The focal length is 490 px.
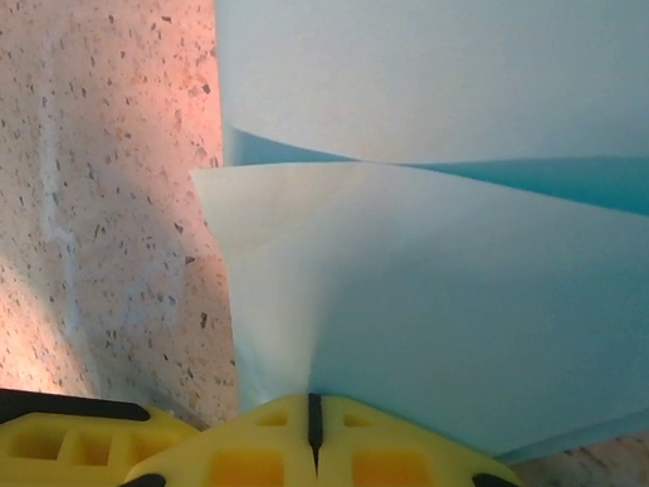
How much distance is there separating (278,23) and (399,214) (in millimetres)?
38

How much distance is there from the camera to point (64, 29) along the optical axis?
0.124 meters

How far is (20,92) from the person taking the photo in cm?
14.9

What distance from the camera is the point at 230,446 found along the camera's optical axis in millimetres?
70

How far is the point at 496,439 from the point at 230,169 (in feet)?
0.209

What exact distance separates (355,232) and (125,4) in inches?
2.98

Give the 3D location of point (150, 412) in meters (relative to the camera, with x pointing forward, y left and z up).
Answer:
(0.119, 0.043, -0.041)

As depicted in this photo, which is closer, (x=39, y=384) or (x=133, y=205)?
(x=133, y=205)

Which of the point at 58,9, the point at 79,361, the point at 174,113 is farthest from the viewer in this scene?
the point at 79,361

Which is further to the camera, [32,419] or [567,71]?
[32,419]

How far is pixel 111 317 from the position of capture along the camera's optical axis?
0.143m

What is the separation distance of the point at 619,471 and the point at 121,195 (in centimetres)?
11.6

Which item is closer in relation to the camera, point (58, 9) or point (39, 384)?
point (58, 9)

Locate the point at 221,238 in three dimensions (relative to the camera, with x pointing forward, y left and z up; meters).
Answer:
(0.101, 0.021, 0.001)

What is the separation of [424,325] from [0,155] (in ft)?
0.546

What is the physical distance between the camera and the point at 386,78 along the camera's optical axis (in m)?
0.071

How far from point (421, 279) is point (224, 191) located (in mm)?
44

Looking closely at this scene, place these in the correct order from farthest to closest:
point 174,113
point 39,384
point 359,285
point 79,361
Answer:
1. point 39,384
2. point 79,361
3. point 174,113
4. point 359,285

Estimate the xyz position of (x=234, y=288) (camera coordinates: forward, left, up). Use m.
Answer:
(0.103, 0.019, -0.009)

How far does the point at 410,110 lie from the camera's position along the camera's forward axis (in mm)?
70

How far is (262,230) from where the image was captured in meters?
0.092

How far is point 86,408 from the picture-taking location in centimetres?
11.4

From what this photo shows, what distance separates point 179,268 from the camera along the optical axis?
0.115 m
